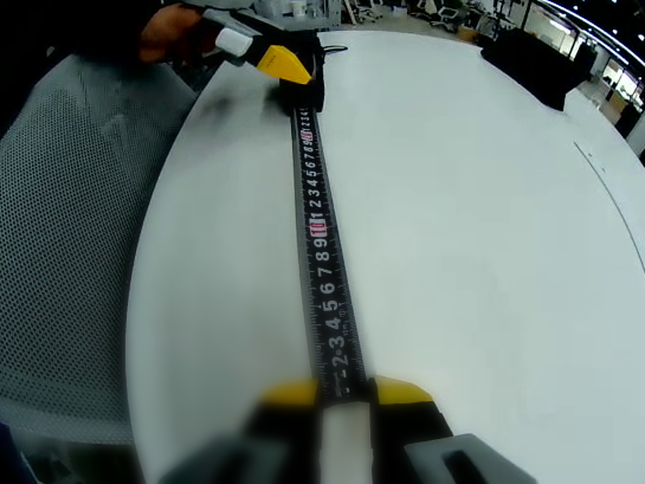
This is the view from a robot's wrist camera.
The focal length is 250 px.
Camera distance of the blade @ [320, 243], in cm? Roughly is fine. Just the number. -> 15
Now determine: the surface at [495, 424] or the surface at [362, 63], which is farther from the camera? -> surface at [362, 63]
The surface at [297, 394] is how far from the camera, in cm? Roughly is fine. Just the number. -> 8
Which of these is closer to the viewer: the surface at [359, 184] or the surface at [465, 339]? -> surface at [465, 339]
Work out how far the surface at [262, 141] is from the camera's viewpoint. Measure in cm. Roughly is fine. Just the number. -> 22
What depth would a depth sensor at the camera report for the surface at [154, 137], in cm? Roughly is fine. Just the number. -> 24
